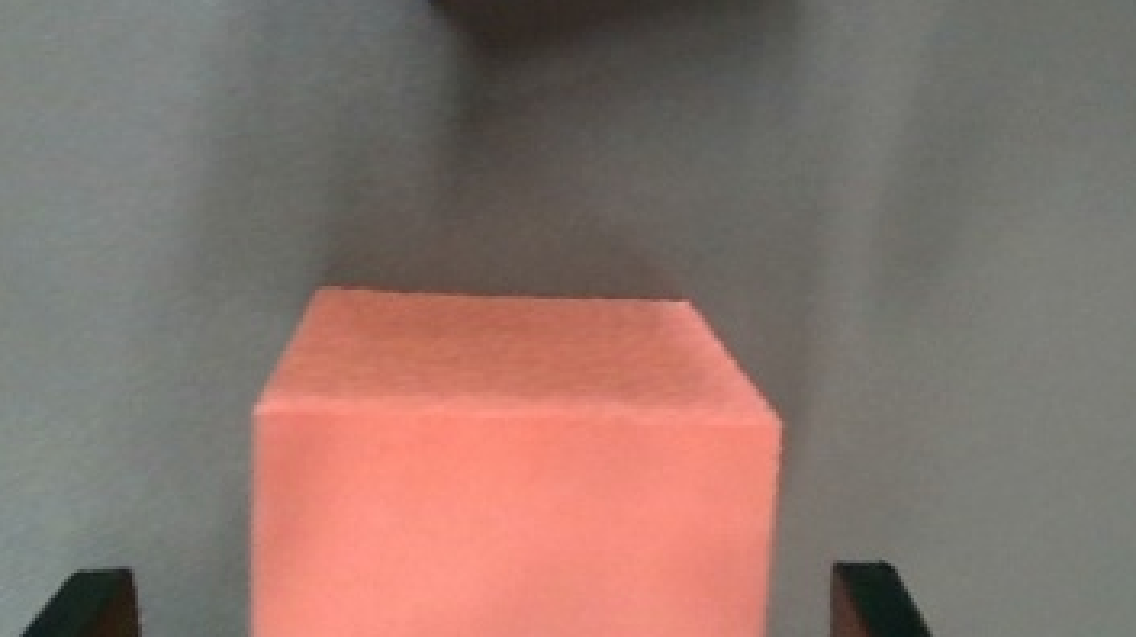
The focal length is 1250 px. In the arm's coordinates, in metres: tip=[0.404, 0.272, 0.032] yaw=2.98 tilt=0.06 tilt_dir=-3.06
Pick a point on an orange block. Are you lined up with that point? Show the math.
Orange block: at (506, 603)
Where the gripper would land: (485, 593)
Offset right in the image ≈ 0.003 m
Offset up in the image ≈ 0.008 m
Image right, in the arm's axes = (cos(yaw), sin(yaw)) = (cos(2.98), sin(2.98)) = (-0.987, 0.161)
Image up, in the arm's axes = (-sin(yaw), cos(yaw)) = (-0.161, -0.987)
Move = offset right × image right + offset up × image up = 0.003 × (-0.987, 0.161) + 0.008 × (-0.161, -0.987) = (-0.004, -0.007) m
Target = tip + move = (0.404, 0.272) + (-0.004, -0.007) = (0.400, 0.265) m
Distance to move = √((-0.004)² + (-0.007)²) = 0.008 m
Lined up (within 0.02 m)? 0.008 < 0.02, so yes
